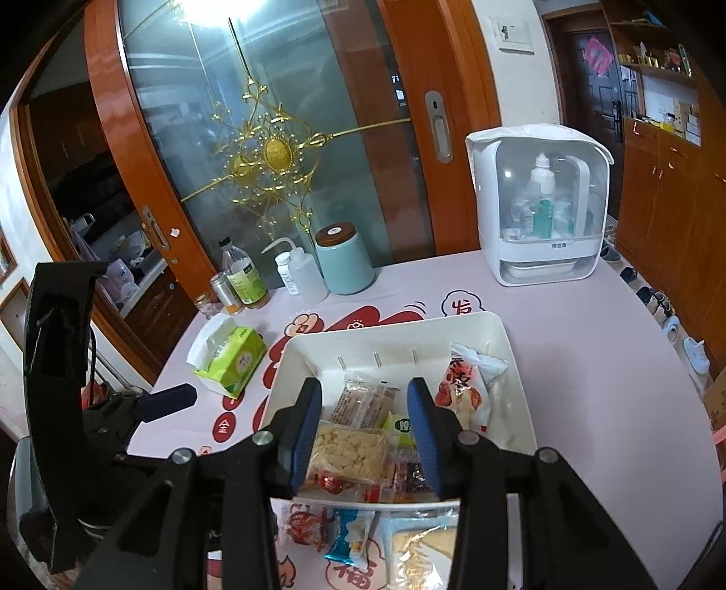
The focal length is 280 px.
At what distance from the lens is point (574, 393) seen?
0.306 m

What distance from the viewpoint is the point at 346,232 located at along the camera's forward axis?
0.550 metres

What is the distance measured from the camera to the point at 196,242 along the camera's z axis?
25.17 inches

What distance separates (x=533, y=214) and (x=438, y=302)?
251mm

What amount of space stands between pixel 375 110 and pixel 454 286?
40.8 cm

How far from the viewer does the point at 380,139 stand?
506 millimetres

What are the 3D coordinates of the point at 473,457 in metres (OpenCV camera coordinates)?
(0.032, 0.043, 0.070)

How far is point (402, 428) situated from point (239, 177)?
2.049ft

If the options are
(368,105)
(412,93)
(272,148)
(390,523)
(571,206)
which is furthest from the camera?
(272,148)

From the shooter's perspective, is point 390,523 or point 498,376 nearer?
point 390,523

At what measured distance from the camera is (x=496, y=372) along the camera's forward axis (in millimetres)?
318

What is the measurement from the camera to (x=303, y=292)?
0.613 meters

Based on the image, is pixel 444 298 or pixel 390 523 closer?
pixel 390 523

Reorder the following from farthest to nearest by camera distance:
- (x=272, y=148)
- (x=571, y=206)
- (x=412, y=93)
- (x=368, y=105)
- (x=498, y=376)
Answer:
(x=272, y=148), (x=368, y=105), (x=412, y=93), (x=571, y=206), (x=498, y=376)

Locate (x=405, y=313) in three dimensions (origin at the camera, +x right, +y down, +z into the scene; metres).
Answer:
(0.079, 0.003, 0.524)

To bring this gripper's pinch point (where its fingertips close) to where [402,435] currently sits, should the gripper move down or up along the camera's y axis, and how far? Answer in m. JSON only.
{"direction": "down", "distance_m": 0.111}

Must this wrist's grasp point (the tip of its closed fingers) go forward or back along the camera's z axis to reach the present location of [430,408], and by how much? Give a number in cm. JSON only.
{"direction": "back", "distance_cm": 3.1}

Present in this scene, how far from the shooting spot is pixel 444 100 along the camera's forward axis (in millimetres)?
419

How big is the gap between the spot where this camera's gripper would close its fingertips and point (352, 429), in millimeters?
206

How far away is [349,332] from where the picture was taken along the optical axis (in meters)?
0.401

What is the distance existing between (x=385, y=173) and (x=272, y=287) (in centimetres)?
42.7

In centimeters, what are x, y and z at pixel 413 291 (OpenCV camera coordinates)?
(10.3, -4.3, 56.7)

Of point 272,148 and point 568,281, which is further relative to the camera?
point 272,148

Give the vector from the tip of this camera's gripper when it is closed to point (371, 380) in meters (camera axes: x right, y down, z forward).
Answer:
(0.012, 0.071, 0.300)

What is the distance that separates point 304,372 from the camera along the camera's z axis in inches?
17.27

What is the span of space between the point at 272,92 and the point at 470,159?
0.432 meters

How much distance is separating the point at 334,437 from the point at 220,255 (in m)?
0.616
